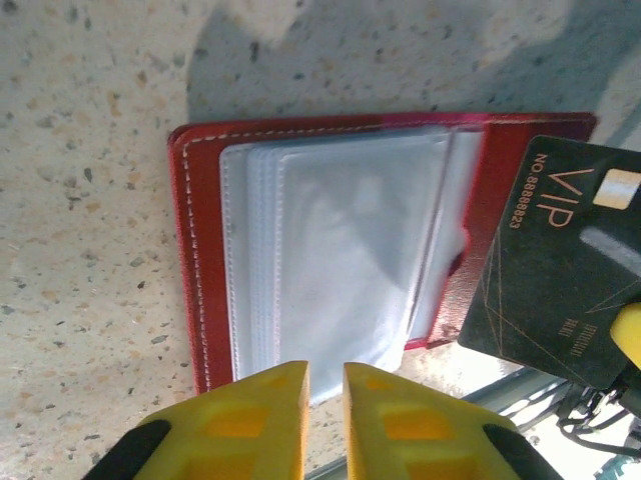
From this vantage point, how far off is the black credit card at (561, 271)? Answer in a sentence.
The black credit card at (561, 271) sits about 4.9 inches away.
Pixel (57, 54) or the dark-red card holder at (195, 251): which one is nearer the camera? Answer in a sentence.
Pixel (57, 54) is in front.
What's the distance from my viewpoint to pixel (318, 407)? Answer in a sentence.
That's 6.6 inches.
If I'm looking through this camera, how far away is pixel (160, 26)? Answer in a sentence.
It's 3.1 inches away.
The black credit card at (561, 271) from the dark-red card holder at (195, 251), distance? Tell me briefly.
Somewhere around 4.5 inches.
